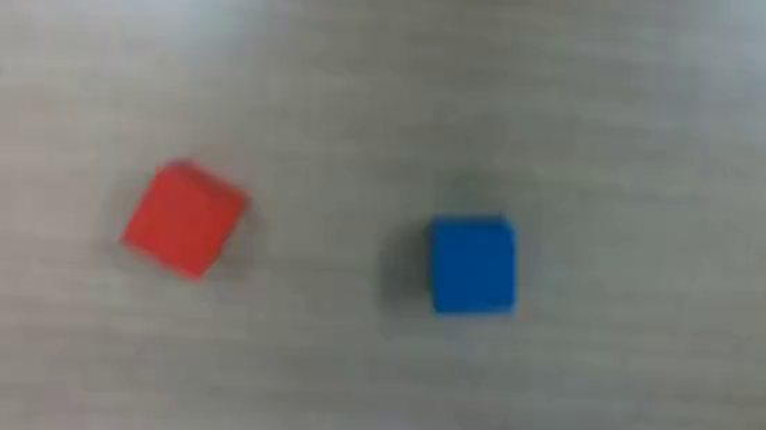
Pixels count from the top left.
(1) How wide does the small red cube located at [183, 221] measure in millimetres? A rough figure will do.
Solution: 26 millimeters
